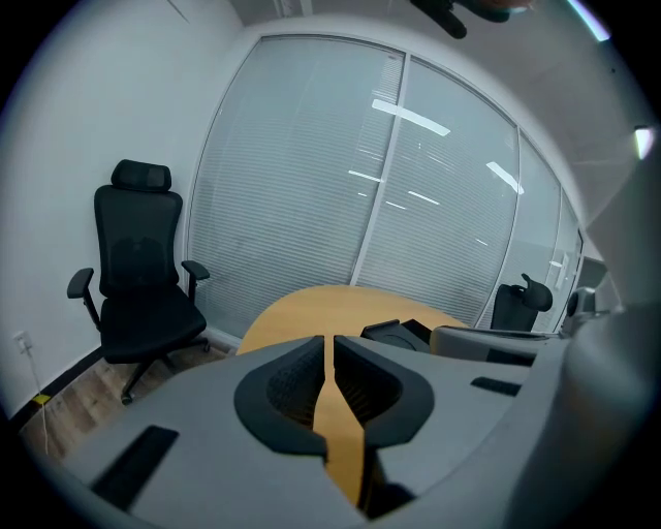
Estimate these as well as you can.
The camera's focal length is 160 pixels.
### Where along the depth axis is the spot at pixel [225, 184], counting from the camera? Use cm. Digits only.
72.1

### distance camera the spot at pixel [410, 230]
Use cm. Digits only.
77.1

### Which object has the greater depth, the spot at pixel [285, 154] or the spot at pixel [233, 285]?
spot at pixel [233, 285]

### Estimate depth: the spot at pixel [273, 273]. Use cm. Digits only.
83.5

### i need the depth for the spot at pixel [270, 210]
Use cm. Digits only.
75.7

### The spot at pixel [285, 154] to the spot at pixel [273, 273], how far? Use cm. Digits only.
63.7

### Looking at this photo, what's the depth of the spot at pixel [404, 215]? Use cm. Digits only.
75.4

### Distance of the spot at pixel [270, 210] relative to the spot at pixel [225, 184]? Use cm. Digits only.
31.8

